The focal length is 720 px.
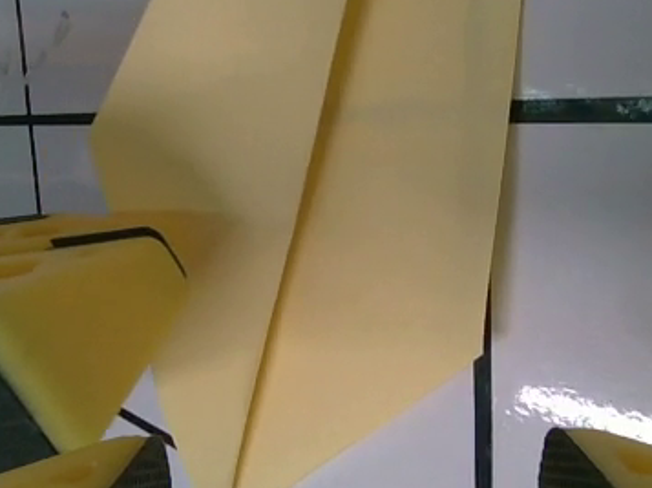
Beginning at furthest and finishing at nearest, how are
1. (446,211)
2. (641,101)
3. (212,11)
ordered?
(212,11) > (446,211) > (641,101)

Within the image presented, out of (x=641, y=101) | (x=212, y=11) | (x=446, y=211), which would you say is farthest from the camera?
(x=212, y=11)

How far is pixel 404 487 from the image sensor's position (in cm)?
15.7

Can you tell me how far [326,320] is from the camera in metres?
0.165

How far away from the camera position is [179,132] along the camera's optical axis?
0.174 metres

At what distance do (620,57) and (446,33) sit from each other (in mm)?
33

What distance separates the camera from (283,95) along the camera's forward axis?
158 millimetres

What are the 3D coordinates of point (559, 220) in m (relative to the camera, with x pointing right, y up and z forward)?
(0.039, 0.004, 0.119)

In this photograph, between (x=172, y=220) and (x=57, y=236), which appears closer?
(x=57, y=236)

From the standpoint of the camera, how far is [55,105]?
0.821 ft

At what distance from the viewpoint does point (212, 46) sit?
164 mm

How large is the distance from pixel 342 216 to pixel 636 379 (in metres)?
0.067

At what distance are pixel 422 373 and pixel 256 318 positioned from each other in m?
0.049

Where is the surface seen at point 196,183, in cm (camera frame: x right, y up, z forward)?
(-3.1, 1.5, 17.5)

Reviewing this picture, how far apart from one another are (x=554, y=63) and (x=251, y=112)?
0.239 ft

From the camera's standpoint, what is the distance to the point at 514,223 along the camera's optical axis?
125mm

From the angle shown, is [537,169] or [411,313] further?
[411,313]

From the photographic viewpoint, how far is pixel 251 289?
0.581ft

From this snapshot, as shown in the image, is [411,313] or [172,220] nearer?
[411,313]

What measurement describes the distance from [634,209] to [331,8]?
0.239ft

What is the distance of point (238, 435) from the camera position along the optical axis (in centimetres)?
19.3

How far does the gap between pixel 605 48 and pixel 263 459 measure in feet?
0.435

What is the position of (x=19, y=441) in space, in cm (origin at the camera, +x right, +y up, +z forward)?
(-5.1, -3.3, 12.3)
